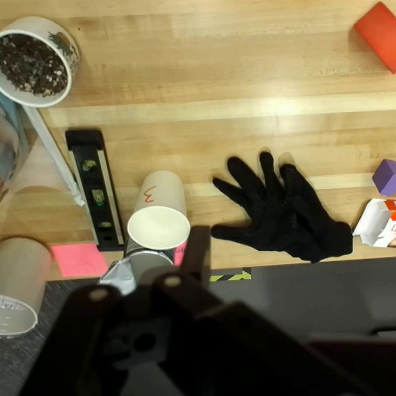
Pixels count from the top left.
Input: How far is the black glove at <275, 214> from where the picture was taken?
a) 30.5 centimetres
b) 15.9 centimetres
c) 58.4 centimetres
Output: c) 58.4 centimetres
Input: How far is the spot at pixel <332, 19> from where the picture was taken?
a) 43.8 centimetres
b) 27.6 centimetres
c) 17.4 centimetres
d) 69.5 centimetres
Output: a) 43.8 centimetres
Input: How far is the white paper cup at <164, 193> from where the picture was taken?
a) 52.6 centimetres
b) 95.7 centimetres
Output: a) 52.6 centimetres
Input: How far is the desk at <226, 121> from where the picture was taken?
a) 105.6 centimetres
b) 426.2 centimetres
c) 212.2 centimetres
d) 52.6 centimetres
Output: d) 52.6 centimetres
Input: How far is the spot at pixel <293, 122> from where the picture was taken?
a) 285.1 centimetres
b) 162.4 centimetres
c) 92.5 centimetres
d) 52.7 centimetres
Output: d) 52.7 centimetres
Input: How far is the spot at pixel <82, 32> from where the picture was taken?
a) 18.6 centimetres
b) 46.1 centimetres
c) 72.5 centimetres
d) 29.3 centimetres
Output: b) 46.1 centimetres
